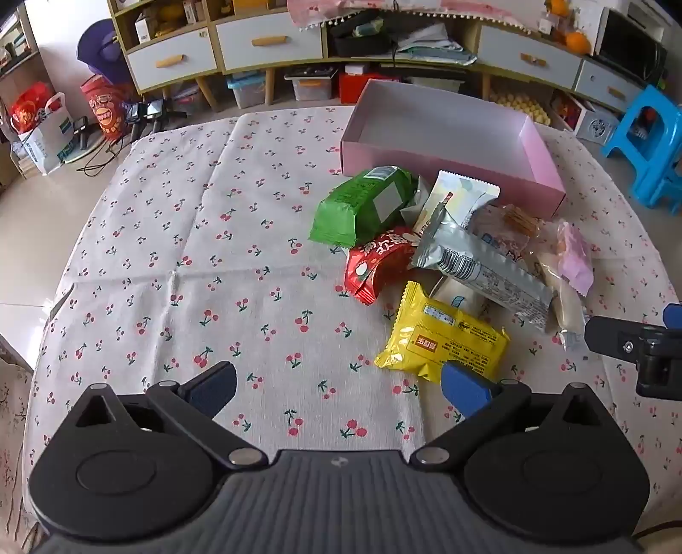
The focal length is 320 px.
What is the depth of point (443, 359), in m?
0.20
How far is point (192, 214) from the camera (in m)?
0.31
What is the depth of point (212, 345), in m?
0.23
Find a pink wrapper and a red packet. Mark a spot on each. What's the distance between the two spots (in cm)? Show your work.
Pink wrapper: pixel (575, 260), depth ≈ 22.0 cm
Red packet: pixel (377, 264), depth ≈ 22.4 cm
Difference in the image plane ≈ 18.0 cm
Depth difference = 22.4 − 22.0 = 0.4 cm
Distance = √(difference in the image plane² + depth difference²) = √(18.0² + 0.4²) = 18.0 cm
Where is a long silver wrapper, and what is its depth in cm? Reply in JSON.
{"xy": [481, 269], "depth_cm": 20.2}
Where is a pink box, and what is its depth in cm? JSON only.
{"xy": [490, 174], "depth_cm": 27.3}
